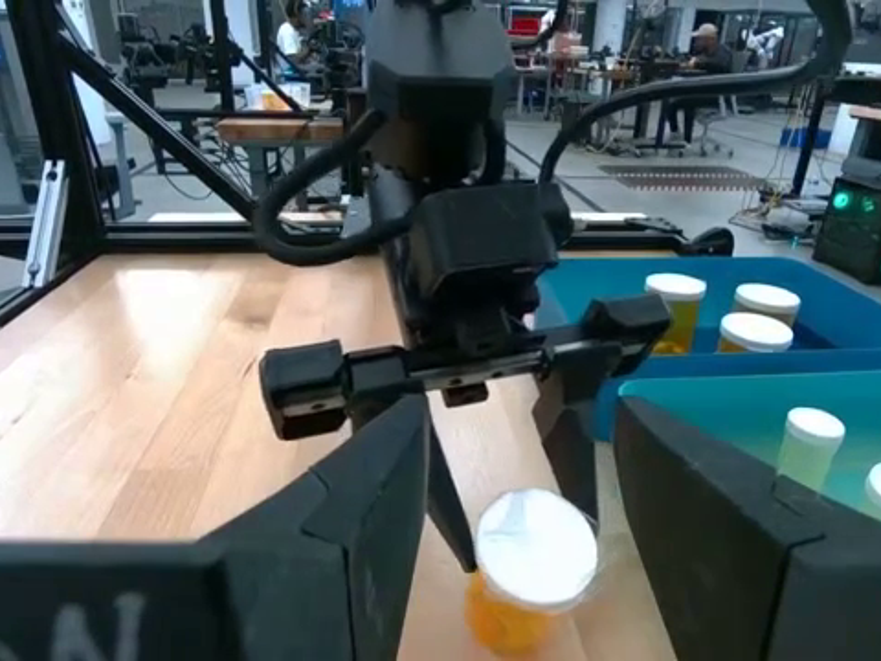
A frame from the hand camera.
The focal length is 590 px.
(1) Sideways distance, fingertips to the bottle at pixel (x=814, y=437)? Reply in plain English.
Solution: In the left-right direction, the bottle at pixel (x=814, y=437) is displaced from the claw by 16.5 cm to the right.
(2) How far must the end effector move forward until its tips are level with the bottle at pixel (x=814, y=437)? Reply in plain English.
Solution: Only counting the approach direction, the bottle at pixel (x=814, y=437) is forward of the fingertip plane by 16.1 cm.
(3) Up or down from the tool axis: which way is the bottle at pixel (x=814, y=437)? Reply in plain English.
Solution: In the gripper's frame, pointing straight at the bottle at pixel (x=814, y=437) requires the gripper to move down.
